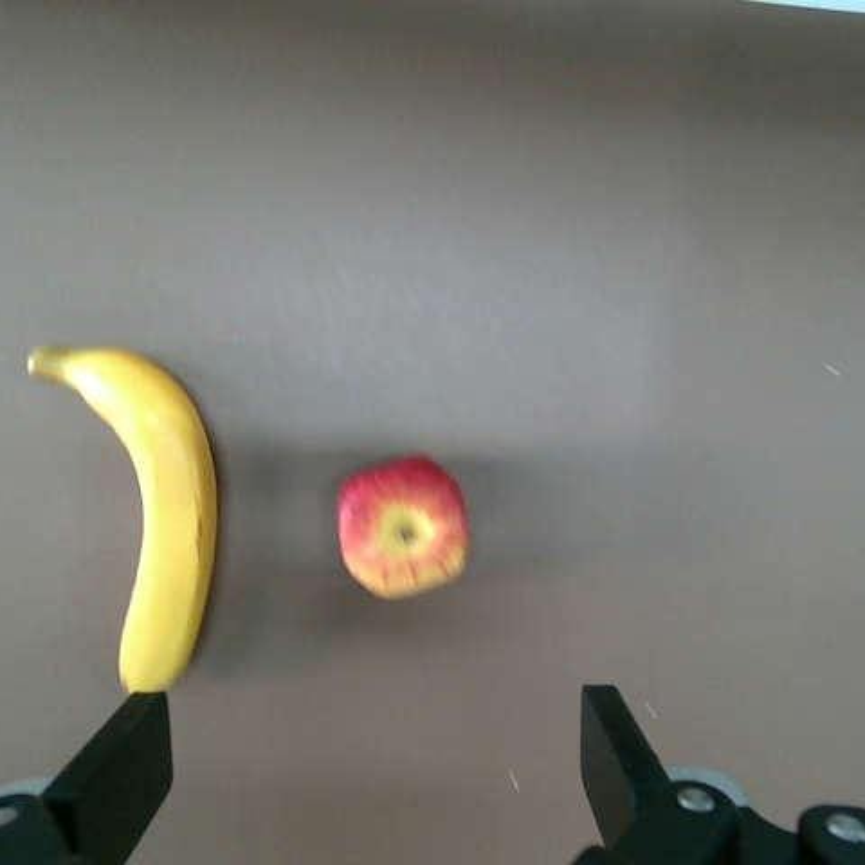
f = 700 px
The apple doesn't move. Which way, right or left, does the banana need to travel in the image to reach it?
Right
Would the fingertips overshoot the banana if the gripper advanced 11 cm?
No
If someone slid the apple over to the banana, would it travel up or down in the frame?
Up
